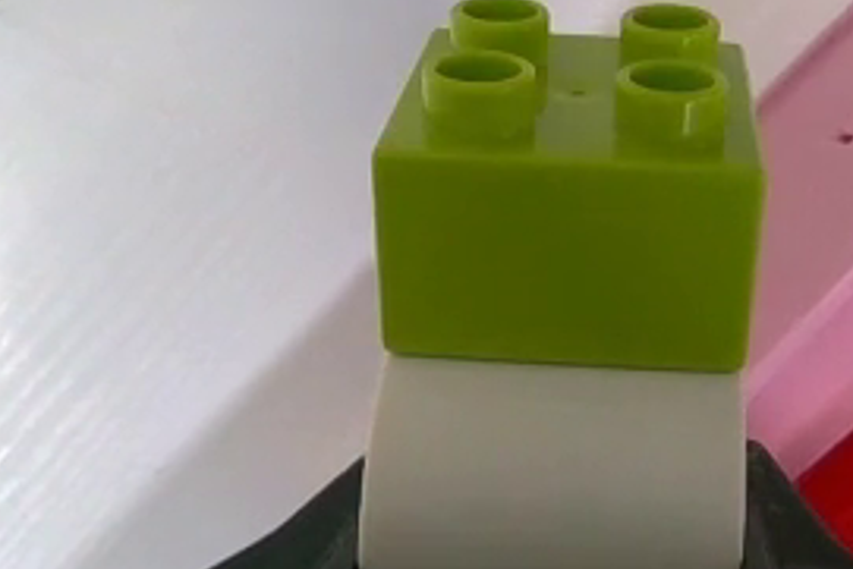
Determine whether the yellow-green lego at pixel <568, 180> is wider than 60 mm.
Nope

